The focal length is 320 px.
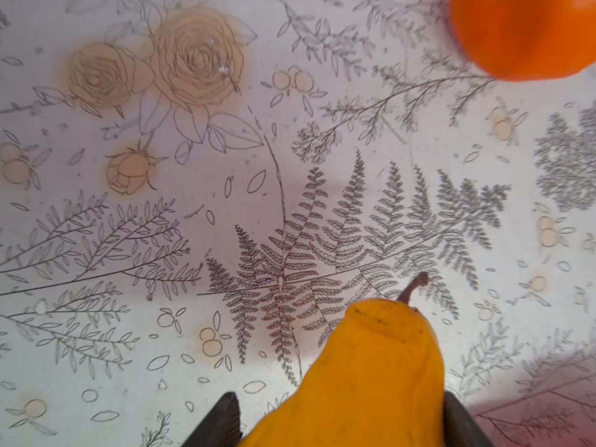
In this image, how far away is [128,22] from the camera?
0.151 m

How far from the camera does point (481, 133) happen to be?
0.496 feet

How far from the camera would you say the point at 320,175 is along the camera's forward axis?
6.01 inches

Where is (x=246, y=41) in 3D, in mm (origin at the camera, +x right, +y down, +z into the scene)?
(-23, -78, 151)

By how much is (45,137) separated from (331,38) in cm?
13.2

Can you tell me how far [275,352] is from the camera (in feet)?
0.512

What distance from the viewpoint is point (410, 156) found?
0.152 meters

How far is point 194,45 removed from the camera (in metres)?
0.151

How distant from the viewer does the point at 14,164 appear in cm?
15.3

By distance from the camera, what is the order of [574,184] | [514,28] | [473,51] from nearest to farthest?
[514,28], [473,51], [574,184]

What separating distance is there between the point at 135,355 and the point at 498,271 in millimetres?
181

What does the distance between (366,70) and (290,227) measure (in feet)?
0.263

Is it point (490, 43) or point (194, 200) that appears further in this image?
point (194, 200)

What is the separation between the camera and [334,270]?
0.507 feet

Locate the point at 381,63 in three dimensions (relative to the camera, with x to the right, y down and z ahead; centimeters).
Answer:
(4.1, -7.3, 15.0)

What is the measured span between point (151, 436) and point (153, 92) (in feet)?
0.482

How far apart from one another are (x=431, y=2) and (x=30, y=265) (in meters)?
0.217

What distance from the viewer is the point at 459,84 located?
0.494 ft

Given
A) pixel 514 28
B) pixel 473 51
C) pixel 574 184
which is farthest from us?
pixel 574 184

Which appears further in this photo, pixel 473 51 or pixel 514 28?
pixel 473 51

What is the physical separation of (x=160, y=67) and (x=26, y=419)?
0.156 meters

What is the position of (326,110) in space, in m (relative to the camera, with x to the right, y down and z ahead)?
(0.014, -0.051, 0.151)

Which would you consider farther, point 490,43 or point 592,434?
point 592,434
